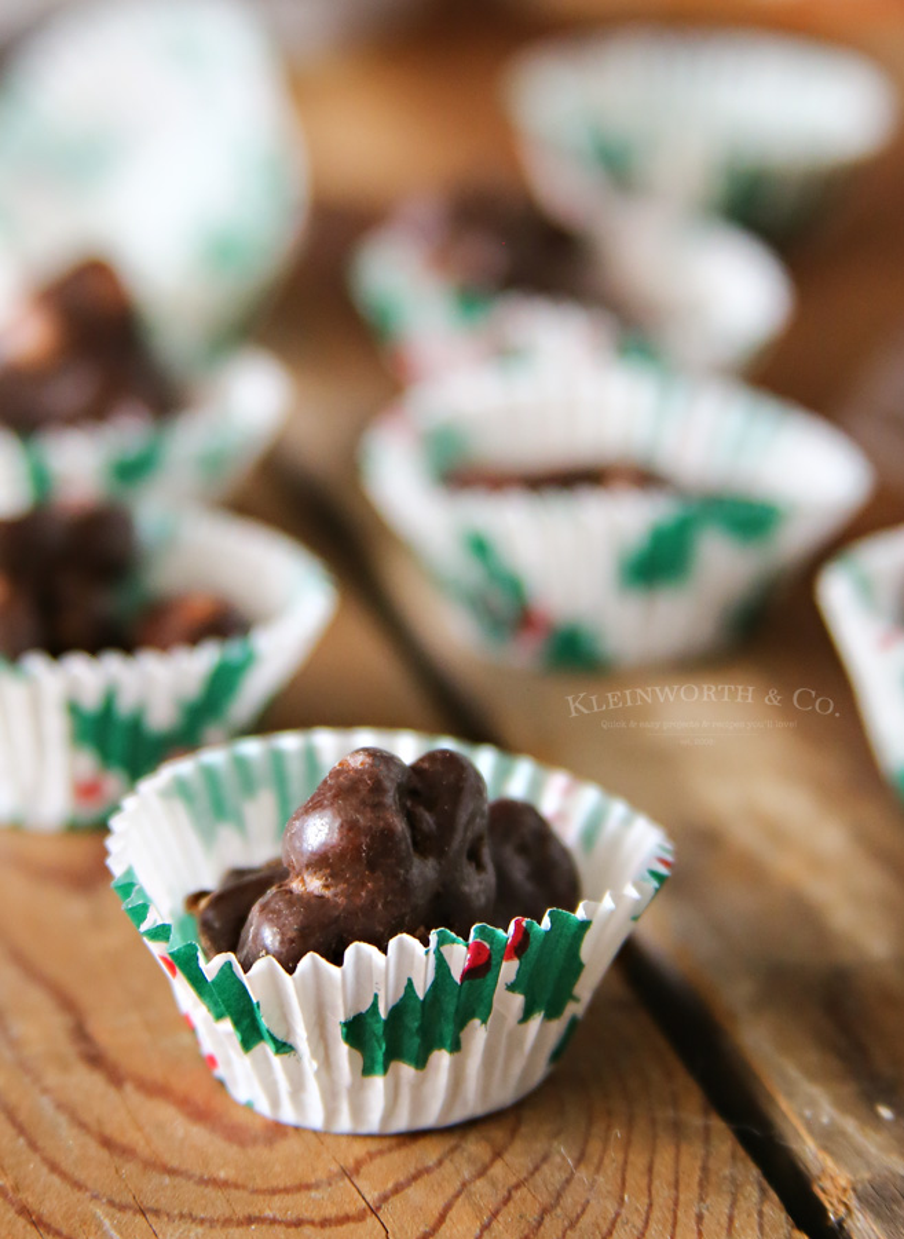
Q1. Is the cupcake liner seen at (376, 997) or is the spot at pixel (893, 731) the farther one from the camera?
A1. The spot at pixel (893, 731).

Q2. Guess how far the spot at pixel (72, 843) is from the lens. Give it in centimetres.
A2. Approx. 23.3 cm.

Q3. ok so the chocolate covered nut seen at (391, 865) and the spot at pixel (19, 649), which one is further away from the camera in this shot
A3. The spot at pixel (19, 649).

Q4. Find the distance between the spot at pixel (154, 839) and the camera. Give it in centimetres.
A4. Approx. 19.6 cm.

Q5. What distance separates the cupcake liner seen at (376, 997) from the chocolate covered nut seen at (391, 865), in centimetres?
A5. Approx. 1.1 cm.

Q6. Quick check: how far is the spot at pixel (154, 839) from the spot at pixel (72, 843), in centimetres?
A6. Approx. 4.0 cm.

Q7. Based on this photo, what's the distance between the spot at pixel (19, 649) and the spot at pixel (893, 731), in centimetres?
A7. Approx. 9.2 cm.

